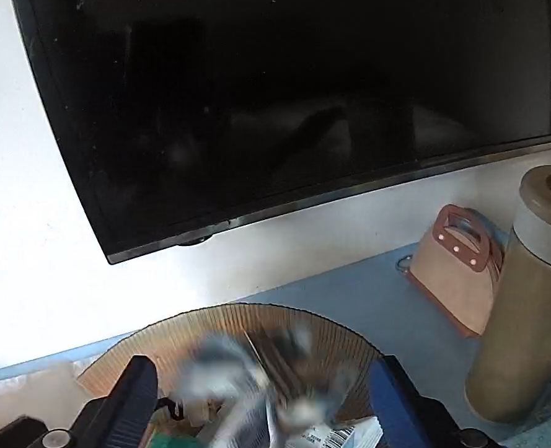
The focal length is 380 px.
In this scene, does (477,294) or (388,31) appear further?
(477,294)

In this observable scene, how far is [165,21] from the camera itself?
177mm

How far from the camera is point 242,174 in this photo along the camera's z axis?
243mm

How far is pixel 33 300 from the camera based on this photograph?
0.346m

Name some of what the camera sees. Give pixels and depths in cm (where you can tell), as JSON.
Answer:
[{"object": "blurred grey-white striped cloth", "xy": [249, 395]}, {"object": "blue tabletop", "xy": [406, 335], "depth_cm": 34.6}]

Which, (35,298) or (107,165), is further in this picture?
(35,298)

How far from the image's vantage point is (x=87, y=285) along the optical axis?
0.357 m

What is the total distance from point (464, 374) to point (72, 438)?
32.6 centimetres

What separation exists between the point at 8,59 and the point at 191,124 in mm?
171

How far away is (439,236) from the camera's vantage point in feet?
1.191

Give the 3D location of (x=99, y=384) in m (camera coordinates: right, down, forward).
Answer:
(-0.140, 0.125, 0.261)

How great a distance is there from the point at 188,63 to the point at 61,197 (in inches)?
7.45

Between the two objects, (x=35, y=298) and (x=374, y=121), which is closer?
(x=374, y=121)

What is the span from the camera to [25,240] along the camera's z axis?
310 millimetres

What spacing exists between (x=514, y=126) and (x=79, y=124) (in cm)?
33.9

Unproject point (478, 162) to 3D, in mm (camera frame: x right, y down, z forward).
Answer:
(181, -58, 305)

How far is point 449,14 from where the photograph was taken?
0.696 ft

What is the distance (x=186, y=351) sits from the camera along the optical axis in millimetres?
295
